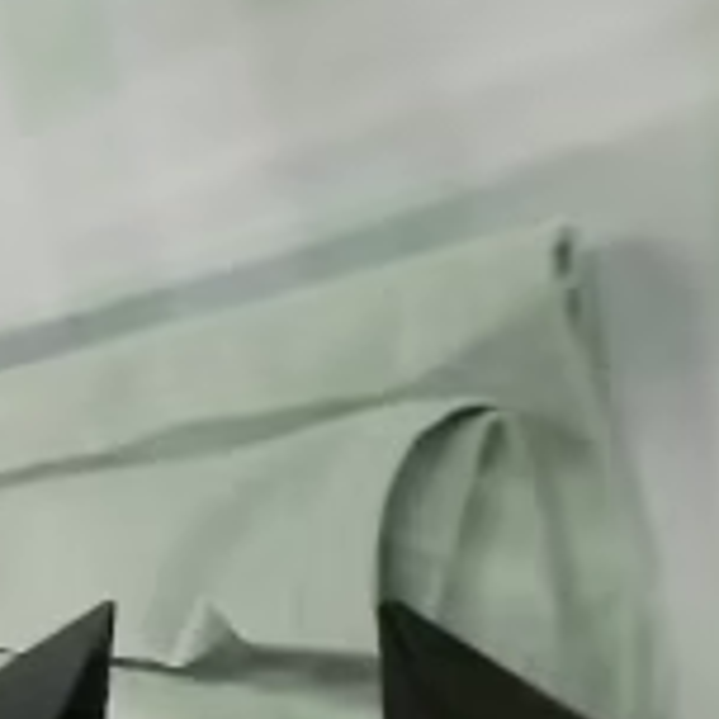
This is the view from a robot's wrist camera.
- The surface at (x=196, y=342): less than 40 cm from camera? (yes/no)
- Yes
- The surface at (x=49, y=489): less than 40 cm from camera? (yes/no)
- Yes
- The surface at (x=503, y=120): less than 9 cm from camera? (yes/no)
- No
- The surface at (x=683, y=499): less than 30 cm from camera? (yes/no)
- Yes
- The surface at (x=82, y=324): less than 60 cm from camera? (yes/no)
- Yes
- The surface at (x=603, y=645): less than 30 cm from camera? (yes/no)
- Yes
